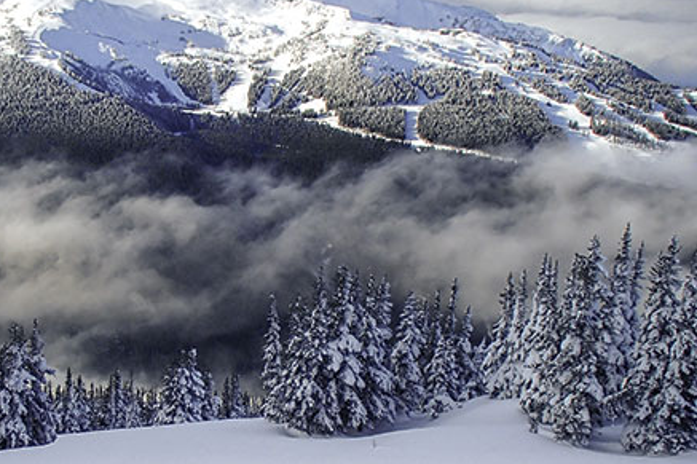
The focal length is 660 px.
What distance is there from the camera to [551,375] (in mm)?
42950

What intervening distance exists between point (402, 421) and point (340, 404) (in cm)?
1212

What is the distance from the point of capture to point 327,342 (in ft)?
159

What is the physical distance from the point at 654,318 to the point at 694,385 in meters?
4.18

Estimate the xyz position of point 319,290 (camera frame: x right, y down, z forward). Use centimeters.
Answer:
(-219, 438, 4904)

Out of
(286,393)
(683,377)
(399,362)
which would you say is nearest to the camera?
(683,377)

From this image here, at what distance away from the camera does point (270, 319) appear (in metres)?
61.6

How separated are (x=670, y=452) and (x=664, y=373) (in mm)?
4283

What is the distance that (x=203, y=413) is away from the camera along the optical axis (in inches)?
2854

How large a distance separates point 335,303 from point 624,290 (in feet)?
70.5

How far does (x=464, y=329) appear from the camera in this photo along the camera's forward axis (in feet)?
231

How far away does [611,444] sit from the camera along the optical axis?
144 ft

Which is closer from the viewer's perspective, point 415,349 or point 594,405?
point 594,405

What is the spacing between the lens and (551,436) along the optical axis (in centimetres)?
4212

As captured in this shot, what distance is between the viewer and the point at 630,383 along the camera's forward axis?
4055 cm

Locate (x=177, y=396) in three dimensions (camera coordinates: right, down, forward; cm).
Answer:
(-1833, 1763, 6957)

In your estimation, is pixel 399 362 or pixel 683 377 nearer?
pixel 683 377

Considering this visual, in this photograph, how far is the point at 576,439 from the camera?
4094 cm

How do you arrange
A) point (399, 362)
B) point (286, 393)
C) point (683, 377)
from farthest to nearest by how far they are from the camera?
point (399, 362)
point (286, 393)
point (683, 377)

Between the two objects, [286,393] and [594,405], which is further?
[286,393]

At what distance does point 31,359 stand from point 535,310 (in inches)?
1526

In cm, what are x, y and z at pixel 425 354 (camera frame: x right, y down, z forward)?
(731, 1197, 6535)

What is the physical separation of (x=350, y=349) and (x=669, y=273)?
2104 centimetres
